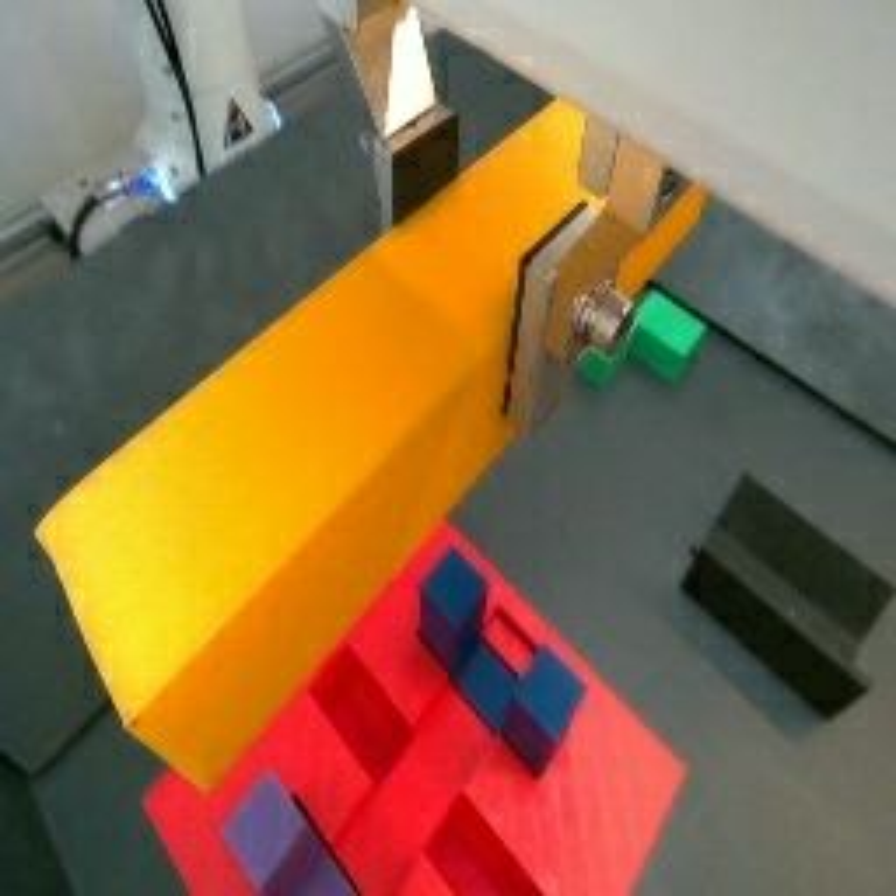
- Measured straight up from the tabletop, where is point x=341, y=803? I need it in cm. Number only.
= 5.3
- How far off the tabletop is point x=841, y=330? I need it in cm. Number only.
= 4.3
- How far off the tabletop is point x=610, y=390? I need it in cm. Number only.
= 0.0
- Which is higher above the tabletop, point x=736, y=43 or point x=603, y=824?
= point x=736, y=43
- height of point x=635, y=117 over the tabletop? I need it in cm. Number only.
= 36.6
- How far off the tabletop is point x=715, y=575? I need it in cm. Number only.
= 3.6
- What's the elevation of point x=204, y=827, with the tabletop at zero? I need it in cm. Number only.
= 5.3
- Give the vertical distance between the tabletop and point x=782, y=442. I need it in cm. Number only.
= 0.0
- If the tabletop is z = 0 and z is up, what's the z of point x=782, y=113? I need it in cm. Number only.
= 37.2
